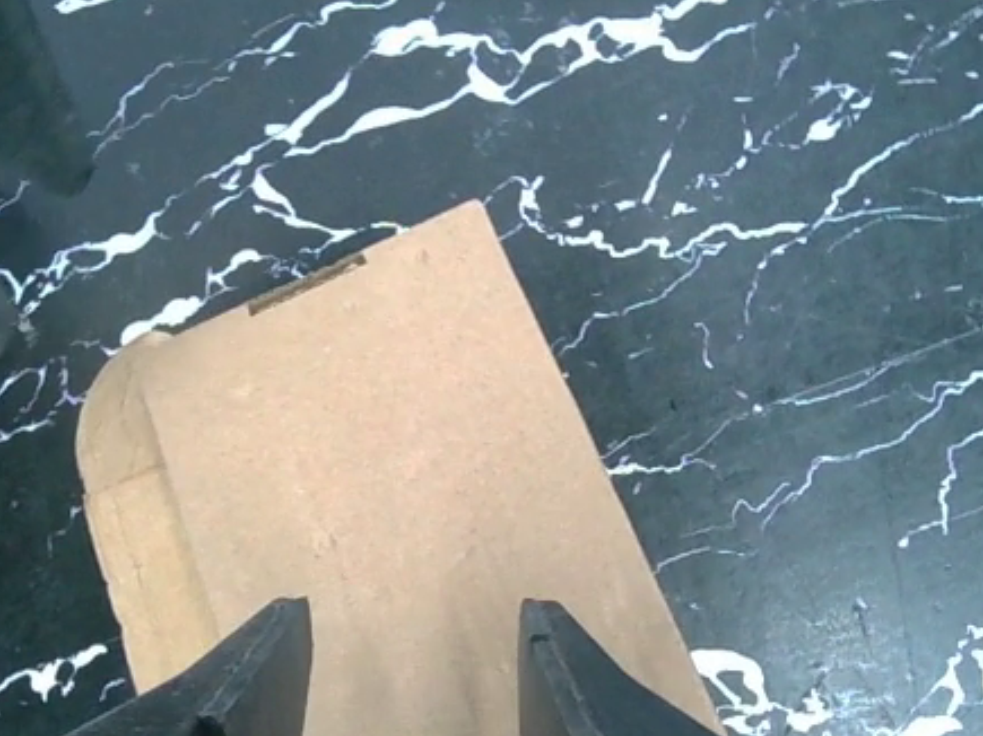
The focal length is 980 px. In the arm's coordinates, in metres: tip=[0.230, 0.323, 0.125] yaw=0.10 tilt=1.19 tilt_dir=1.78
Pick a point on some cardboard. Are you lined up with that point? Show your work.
Cardboard: at (340, 450)
Spot straight below the gripper: (483, 665)
Error right in the image ≈ -0.031 m
Error up in the image ≈ 0.048 m
Image right, in the arm's axes = (cos(yaw), sin(yaw)) = (cos(0.10), sin(0.10)) = (0.995, 0.100)
Image up, in the arm's axes = (-sin(yaw), cos(yaw)) = (-0.100, 0.995)
Move = error right · image right + error up · image up = -0.031 · (0.995, 0.100) + 0.048 · (-0.100, 0.995) = (-0.036, 0.045) m
Target = tip + move = (0.230, 0.323) + (-0.036, 0.045) = (0.194, 0.368) m
Distance to move = √((-0.036)² + 0.045²) = 0.058 m
Lined up (within 0.02 m)? 0.058 ≥ 0.02, so no
